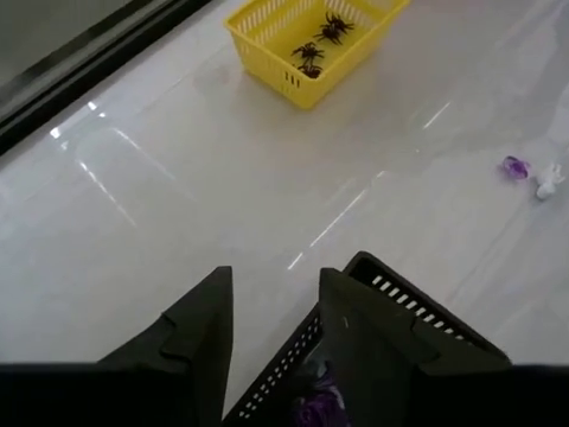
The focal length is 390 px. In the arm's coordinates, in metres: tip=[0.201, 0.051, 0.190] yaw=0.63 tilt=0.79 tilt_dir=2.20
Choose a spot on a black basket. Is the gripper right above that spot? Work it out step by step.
Black basket: at (366, 268)
Going straight down, the gripper lands at: (257, 355)
Error right in the image ≈ 0.076 m
Error up in the image ≈ 0.051 m
Image right, in the arm's axes = (cos(yaw), sin(yaw)) = (cos(0.63), sin(0.63)) = (0.808, 0.589)
Image up, in the arm's axes = (-sin(yaw), cos(yaw)) = (-0.589, 0.808)
Move = error right · image right + error up · image up = 0.076 · (0.808, 0.589) + 0.051 · (-0.589, 0.808) = (0.031, 0.086) m
Target = tip + move = (0.201, 0.051) + (0.031, 0.086) = (0.232, 0.137) m
Length of the move = √(0.031² + 0.086²) = 0.091 m
Lined up (within 0.02 m)? 0.091 ≥ 0.02, so no
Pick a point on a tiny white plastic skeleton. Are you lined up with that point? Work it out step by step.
Tiny white plastic skeleton: at (551, 178)
Going straight down, the gripper lands at: (257, 355)
Error right in the image ≈ 0.258 m
Error up in the image ≈ 0.142 m
Image right, in the arm's axes = (cos(yaw), sin(yaw)) = (cos(0.63), sin(0.63)) = (0.808, 0.589)
Image up, in the arm's axes = (-sin(yaw), cos(yaw)) = (-0.589, 0.808)
Move = error right · image right + error up · image up = 0.258 · (0.808, 0.589) + 0.142 · (-0.589, 0.808) = (0.125, 0.267) m
Target = tip + move = (0.201, 0.051) + (0.125, 0.267) = (0.326, 0.318) m
Length of the move = √(0.125² + 0.267²) = 0.295 m
Lined up (within 0.02 m)? 0.295 ≥ 0.02, so no
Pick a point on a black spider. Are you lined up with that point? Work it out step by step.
Black spider: at (308, 52)
Going straight down, the gripper lands at: (257, 355)
Error right in the image ≈ 0.059 m
Error up in the image ≈ 0.298 m
Image right, in the arm's axes = (cos(yaw), sin(yaw)) = (cos(0.63), sin(0.63)) = (0.808, 0.589)
Image up, in the arm's axes = (-sin(yaw), cos(yaw)) = (-0.589, 0.808)
Move = error right · image right + error up · image up = 0.059 · (0.808, 0.589) + 0.298 · (-0.589, 0.808) = (-0.128, 0.276) m
Target = tip + move = (0.201, 0.051) + (-0.128, 0.276) = (0.073, 0.327) m
Length of the move = √((-0.128)² + 0.276²) = 0.304 m
Lined up (within 0.02 m)? 0.304 ≥ 0.02, so no
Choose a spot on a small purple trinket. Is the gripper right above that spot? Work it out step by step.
Small purple trinket: at (515, 166)
Going straight down, the gripper lands at: (257, 355)
Error right in the image ≈ 0.235 m
Error up in the image ≈ 0.158 m
Image right, in the arm's axes = (cos(yaw), sin(yaw)) = (cos(0.63), sin(0.63)) = (0.808, 0.589)
Image up, in the arm's axes = (-sin(yaw), cos(yaw)) = (-0.589, 0.808)
Move = error right · image right + error up · image up = 0.235 · (0.808, 0.589) + 0.158 · (-0.589, 0.808) = (0.097, 0.266) m
Target = tip + move = (0.201, 0.051) + (0.097, 0.266) = (0.298, 0.317) m
Length of the move = √(0.097² + 0.266²) = 0.283 m
Lined up (within 0.02 m)? 0.283 ≥ 0.02, so no
